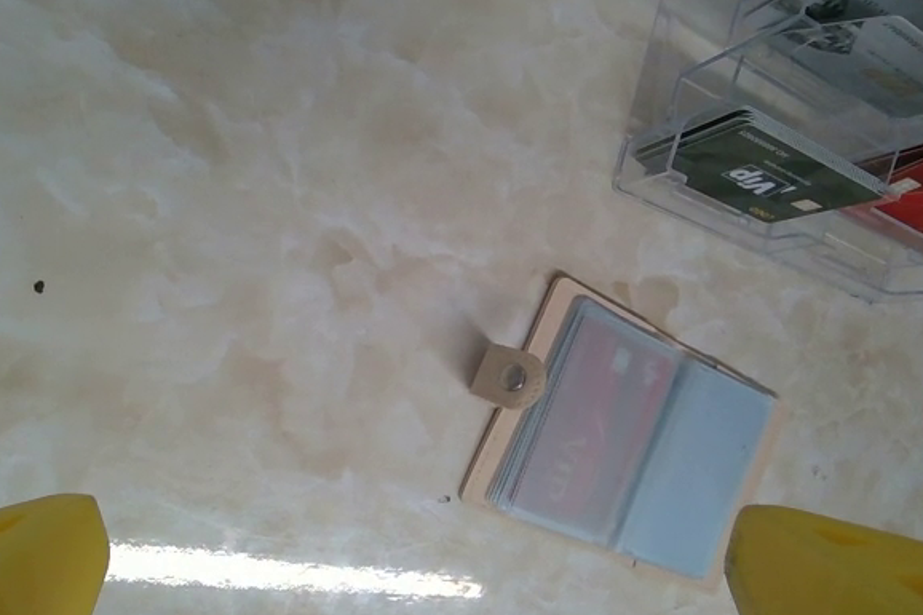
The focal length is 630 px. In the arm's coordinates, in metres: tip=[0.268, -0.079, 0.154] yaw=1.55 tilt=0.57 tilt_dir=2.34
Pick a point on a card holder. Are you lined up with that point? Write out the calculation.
Card holder: pixel (713, 465)
Where the gripper would land: (252, 376)
Error right in the picture ≈ 0.215 m
Error up in the picture ≈ -0.056 m
Picture right, in the arm's axes = (cos(yaw), sin(yaw)) = (cos(1.55), sin(1.55)) = (0.021, 1.000)
Picture up, in the arm's axes = (-sin(yaw), cos(yaw)) = (-1.000, 0.021)
Move = error right * picture right + error up * picture up = 0.215 * (0.021, 1.000) + (-0.056) * (-1.000, 0.021) = (0.061, 0.214) m
Target = tip + move = (0.268, -0.079) + (0.061, 0.214) = (0.329, 0.135) m
Distance to move = sqrt(0.061^2 + 0.214^2) = 0.223 m
Lined up (within 0.02 m)? 0.223 >= 0.02, so no
